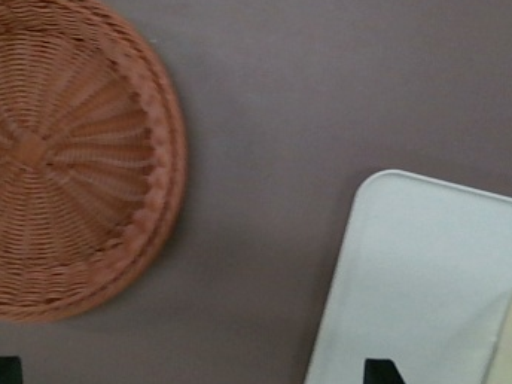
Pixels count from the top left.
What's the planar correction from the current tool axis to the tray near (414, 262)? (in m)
0.176 metres right, 0.085 metres down
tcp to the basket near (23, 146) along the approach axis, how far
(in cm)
37.3 centimetres
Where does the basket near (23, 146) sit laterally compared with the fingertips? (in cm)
18.5 centimetres left
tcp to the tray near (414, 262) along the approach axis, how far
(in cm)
36.2 centimetres
